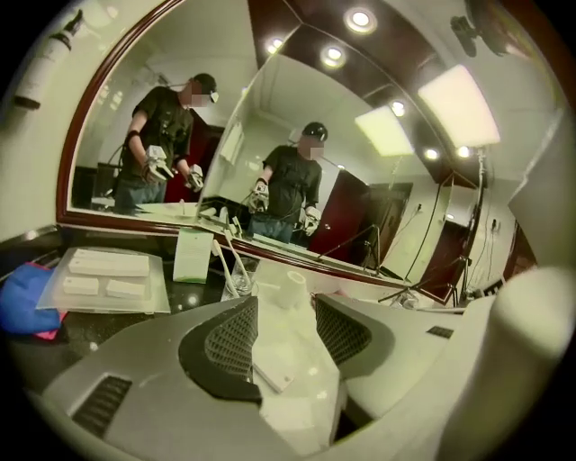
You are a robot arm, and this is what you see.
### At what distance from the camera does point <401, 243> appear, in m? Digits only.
1.253

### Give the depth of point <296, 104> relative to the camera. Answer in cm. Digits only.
121.4

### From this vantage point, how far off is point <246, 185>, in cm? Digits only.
170.9

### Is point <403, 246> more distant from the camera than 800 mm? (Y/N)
Y.

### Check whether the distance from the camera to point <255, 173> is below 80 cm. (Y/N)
N.

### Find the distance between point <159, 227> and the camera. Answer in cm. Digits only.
29.1

